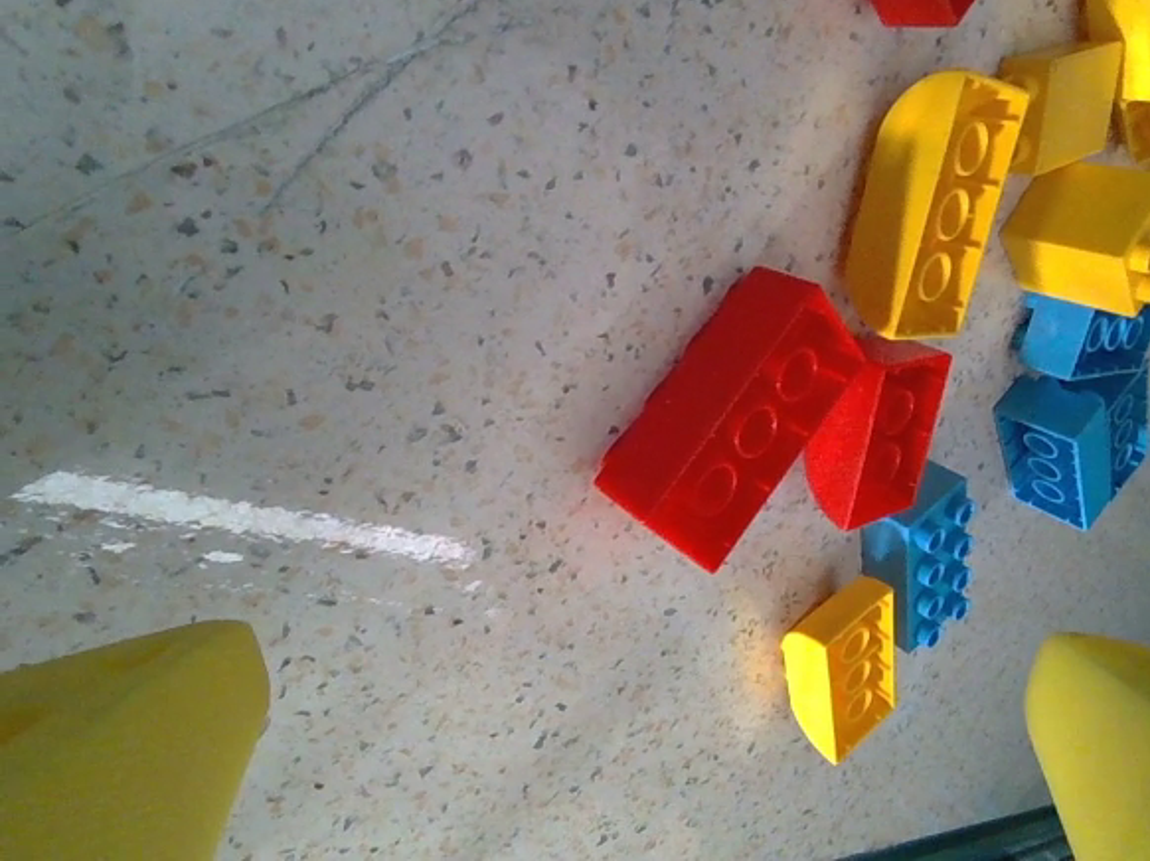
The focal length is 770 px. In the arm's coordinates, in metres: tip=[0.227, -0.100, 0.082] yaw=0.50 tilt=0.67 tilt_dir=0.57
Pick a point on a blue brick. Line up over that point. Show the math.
Blue brick: at (929, 555)
Spot straight below the gripper: (405, 441)
Error right in the picture ≈ 0.160 m
Error up in the picture ≈ -0.087 m
Picture right, in the arm's axes = (cos(yaw), sin(yaw)) = (cos(0.50), sin(0.50)) = (0.878, 0.479)
Picture up, in the arm's axes = (-sin(yaw), cos(yaw)) = (-0.479, 0.878)
Move = error right × picture right + error up × picture up = 0.160 × (0.878, 0.479) + (-0.087) × (-0.479, 0.878) = (0.182, 0.000) m
New position = tip + move = (0.227, -0.100) + (0.182, 0.000) = (0.409, -0.100) m
Length of the move = √(0.182² + 0.000²) = 0.182 m
Lined up to begin with (within 0.02 m)? 0.182 ≥ 0.02, so no
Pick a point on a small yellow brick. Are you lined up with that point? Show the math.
Small yellow brick: at (844, 664)
Spot straight below the gripper: (405, 441)
Error right in the picture ≈ 0.118 m
Error up in the picture ≈ -0.109 m
Picture right, in the arm's axes = (cos(yaw), sin(yaw)) = (cos(0.50), sin(0.50)) = (0.878, 0.479)
Picture up, in the arm's axes = (-sin(yaw), cos(yaw)) = (-0.479, 0.878)
Move = error right × picture right + error up × picture up = 0.118 × (0.878, 0.479) + (-0.109) × (-0.479, 0.878) = (0.156, -0.039) m
New position = tip + move = (0.227, -0.100) + (0.156, -0.039) = (0.383, -0.139) m
Length of the move = √(0.156² + (-0.039)²) = 0.161 m
Lined up (within 0.02 m)? 0.161 ≥ 0.02, so no
